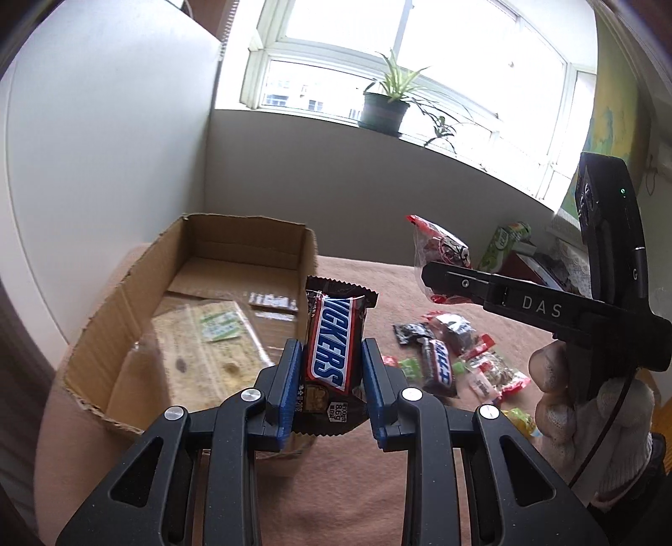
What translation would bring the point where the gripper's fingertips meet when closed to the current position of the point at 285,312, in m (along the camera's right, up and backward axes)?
(-0.047, 0.000, -0.132)

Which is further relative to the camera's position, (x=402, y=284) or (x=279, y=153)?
(x=279, y=153)

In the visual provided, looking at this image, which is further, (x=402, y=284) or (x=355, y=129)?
(x=355, y=129)

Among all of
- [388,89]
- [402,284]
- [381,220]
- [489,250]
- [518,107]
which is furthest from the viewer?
[518,107]

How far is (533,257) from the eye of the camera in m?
0.90

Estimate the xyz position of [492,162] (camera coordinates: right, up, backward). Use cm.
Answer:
(118.9, 85.6, -149.7)

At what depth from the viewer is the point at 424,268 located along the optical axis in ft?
0.49

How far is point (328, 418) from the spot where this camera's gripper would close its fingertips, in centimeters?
4.1

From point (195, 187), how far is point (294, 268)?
0.47 metres

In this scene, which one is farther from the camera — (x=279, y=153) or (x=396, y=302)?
(x=279, y=153)

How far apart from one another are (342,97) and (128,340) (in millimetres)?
1511

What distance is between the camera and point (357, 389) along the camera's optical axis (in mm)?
104

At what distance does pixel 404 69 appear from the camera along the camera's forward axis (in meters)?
1.10

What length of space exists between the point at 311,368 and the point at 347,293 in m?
0.04

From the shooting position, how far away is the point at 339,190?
0.74m

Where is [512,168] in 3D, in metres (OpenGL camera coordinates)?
(1.442, 0.877, -1.539)

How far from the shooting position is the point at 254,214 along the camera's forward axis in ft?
2.42

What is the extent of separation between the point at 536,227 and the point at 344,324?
4.318 ft

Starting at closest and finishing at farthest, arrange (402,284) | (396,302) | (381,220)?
(396,302)
(402,284)
(381,220)

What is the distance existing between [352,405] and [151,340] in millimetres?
196

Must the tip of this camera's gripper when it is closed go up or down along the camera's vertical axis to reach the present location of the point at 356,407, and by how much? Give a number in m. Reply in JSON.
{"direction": "down", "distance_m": 0.021}

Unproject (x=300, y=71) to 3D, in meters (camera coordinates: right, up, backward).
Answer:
(-0.169, 1.132, -1.067)

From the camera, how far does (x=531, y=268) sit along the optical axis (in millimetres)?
755

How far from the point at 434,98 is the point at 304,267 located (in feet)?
5.13

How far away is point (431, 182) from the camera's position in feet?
2.51

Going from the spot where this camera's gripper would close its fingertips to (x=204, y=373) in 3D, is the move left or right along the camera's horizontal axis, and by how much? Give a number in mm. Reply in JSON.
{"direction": "left", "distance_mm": 83}

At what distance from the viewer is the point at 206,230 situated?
0.29 m
